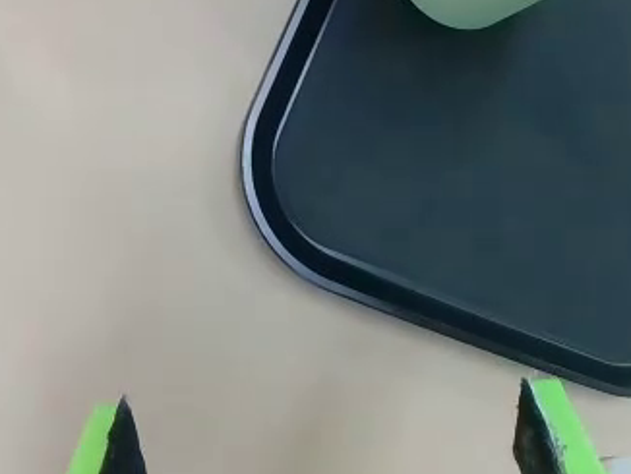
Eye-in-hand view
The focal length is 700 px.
What's the camera's distance to point (169, 418) in mm?
296 millimeters
Depth estimate for point (626, 211), please. In mm, please.
327 millimeters
Tell me if point (504, 240) is beyond 200 millimeters from the camera. (yes/no)
yes
